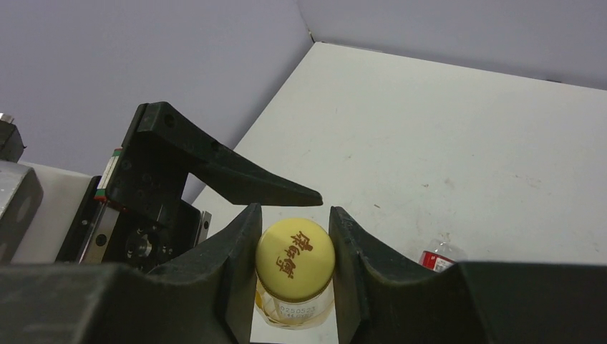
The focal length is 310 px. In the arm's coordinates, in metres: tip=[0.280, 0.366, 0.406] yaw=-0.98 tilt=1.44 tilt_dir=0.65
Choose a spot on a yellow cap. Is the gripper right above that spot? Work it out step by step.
Yellow cap: pixel (295, 251)
Spot straight below the gripper: (400, 313)
Gap right in the picture: about 0.010 m (measured parallel to the ground, though from here the point appears left of the landing spot)
Gap up in the picture: about -0.028 m (measured parallel to the ground, though from here the point appears above the landing spot)
Picture right, in the arm's axes = (cos(yaw), sin(yaw)) = (cos(-0.98), sin(-0.98)) = (0.557, -0.830)
Picture up, in the arm's axes = (-sin(yaw), cos(yaw)) = (0.830, 0.557)
Move = gap right * picture right + gap up * picture up = 0.010 * (0.557, -0.830) + (-0.028) * (0.830, 0.557) = (-0.018, -0.024) m
Goal = tip + move = (0.280, 0.366) + (-0.018, -0.024) = (0.262, 0.342) m
Length of the move = sqrt((-0.018)^2 + (-0.024)^2) = 0.030 m
Lined up (within 0.02 m)? 0.030 >= 0.02, so no
